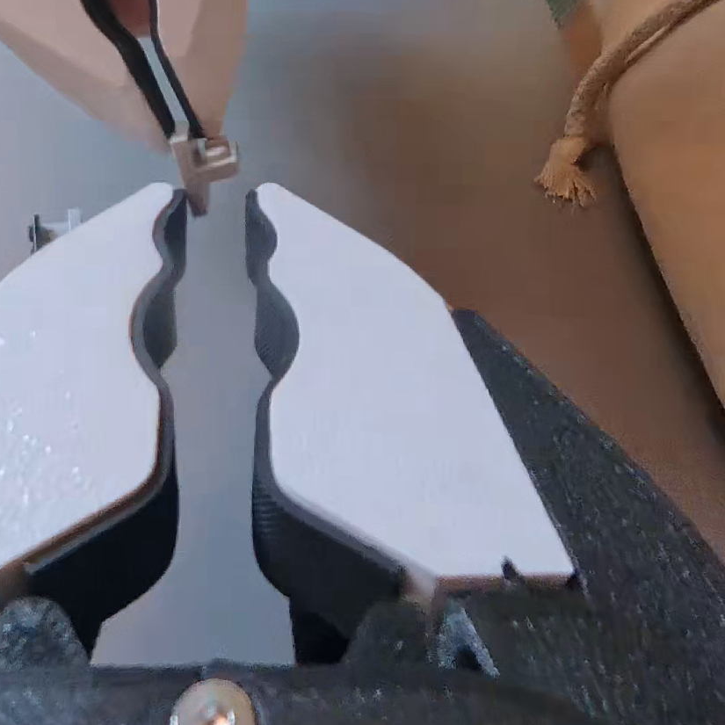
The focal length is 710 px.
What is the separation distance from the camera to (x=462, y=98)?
25.2 centimetres

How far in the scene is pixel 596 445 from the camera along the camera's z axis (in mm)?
86

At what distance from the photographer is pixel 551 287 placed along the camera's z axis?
0.23 metres

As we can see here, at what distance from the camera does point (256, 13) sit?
244 millimetres
